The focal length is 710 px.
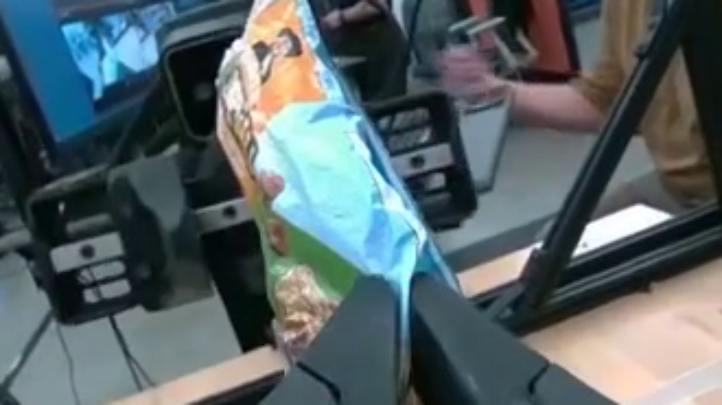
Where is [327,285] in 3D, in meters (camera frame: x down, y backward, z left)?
(0.014, -0.118, 0.006)

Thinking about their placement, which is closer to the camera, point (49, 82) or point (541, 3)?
point (49, 82)

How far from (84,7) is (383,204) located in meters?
1.123

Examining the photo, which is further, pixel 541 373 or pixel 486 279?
pixel 486 279

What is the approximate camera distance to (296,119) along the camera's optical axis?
0.419ft

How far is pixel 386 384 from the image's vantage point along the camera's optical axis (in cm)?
7.2

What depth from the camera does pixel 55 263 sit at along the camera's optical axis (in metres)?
0.291

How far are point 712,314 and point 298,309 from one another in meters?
0.544

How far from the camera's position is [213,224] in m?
0.292

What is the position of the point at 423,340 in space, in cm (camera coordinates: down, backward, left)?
(1.7, -8.9, -0.8)

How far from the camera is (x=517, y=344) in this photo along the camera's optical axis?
3.23 inches

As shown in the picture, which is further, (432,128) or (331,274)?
(432,128)

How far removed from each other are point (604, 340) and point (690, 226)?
18.6cm

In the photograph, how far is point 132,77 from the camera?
1.178 m

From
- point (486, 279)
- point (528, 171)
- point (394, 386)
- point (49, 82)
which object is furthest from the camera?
point (528, 171)

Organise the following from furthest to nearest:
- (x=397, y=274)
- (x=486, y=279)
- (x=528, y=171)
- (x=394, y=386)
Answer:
(x=528, y=171)
(x=486, y=279)
(x=397, y=274)
(x=394, y=386)

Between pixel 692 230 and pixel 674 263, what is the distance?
6.2 cm

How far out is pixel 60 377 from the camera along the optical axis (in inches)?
120.90

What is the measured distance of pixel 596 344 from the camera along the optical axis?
1.915ft

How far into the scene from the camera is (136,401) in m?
0.727

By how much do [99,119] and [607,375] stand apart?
2.704 ft

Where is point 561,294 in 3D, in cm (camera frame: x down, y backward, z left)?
(8.2, -64.6, -17.8)
